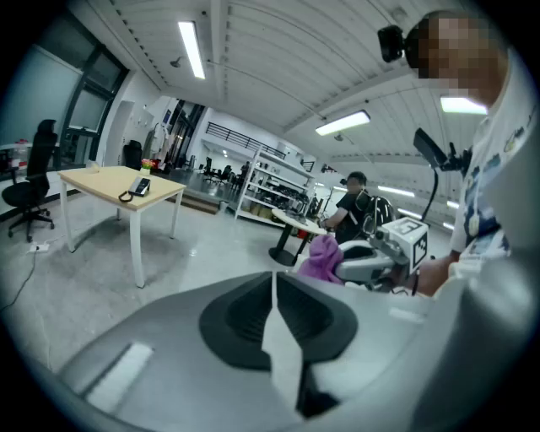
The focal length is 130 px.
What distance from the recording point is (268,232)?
10.309ft

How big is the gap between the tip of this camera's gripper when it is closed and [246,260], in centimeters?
176.5

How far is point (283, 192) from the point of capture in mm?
3354

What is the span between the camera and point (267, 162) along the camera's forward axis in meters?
3.230

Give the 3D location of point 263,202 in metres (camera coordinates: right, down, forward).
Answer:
(-0.204, -0.232, 3.264)

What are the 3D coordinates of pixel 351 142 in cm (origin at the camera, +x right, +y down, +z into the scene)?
(163.9, -143.5, 217.9)

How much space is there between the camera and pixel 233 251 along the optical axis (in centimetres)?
181.1

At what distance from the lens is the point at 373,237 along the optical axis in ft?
0.701

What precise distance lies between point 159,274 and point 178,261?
272 millimetres

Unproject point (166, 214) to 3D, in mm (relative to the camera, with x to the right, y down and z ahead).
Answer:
(-1885, 52, 1914)

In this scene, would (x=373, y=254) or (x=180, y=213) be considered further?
(x=180, y=213)

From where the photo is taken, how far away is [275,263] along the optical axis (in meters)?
1.887

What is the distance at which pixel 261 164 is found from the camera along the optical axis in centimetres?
326.4

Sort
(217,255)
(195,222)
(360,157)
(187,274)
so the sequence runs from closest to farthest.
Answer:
(187,274) → (217,255) → (195,222) → (360,157)

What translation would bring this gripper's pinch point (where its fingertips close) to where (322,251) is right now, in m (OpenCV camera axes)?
(0.070, 0.006, 0.072)

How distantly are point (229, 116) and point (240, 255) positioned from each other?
6667 mm

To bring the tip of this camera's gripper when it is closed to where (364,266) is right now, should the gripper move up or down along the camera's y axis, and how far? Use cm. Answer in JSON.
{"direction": "down", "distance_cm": 3.1}

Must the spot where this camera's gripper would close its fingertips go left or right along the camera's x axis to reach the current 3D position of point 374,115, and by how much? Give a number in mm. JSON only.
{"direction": "right", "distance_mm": 1625}

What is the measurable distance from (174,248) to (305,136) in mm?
3877

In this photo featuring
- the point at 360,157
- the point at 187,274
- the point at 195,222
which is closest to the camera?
the point at 187,274

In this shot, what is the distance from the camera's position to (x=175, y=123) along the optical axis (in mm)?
3737

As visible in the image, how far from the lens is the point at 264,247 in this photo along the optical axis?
2.279m

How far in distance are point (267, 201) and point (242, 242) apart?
4.891ft

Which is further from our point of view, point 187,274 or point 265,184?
point 265,184

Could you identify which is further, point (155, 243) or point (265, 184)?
point (265, 184)

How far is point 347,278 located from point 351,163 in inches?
160.10

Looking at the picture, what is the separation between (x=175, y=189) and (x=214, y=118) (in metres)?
6.468
